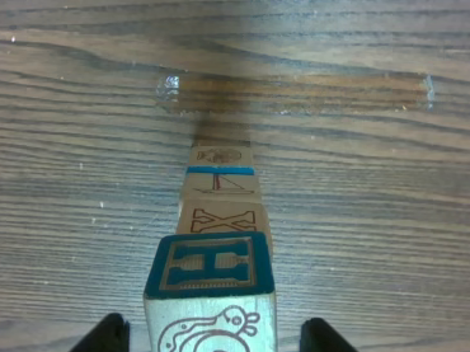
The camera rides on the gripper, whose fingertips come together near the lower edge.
wrist view, fingers at the numbered cube seen at [211, 285], up or down? Answer: up
